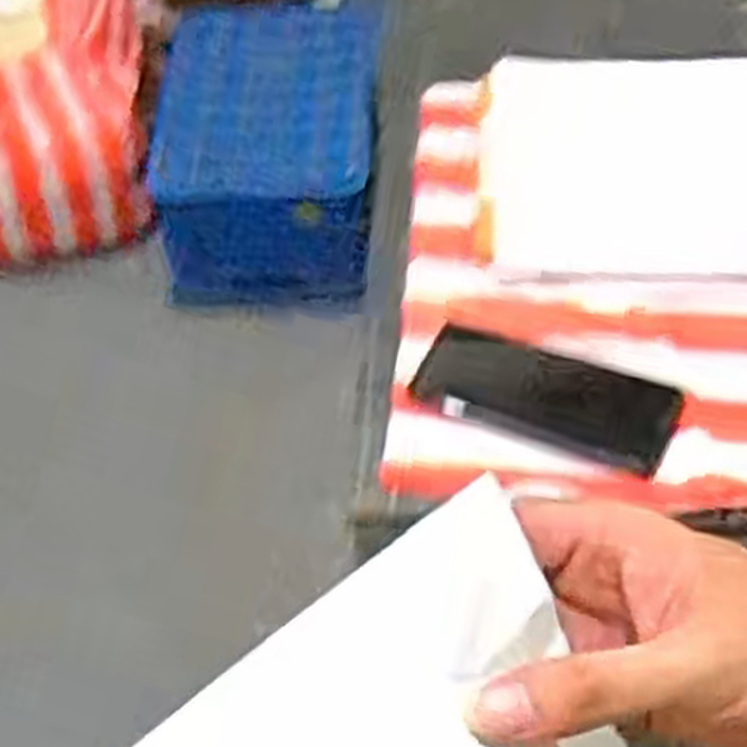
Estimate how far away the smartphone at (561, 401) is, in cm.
75.6
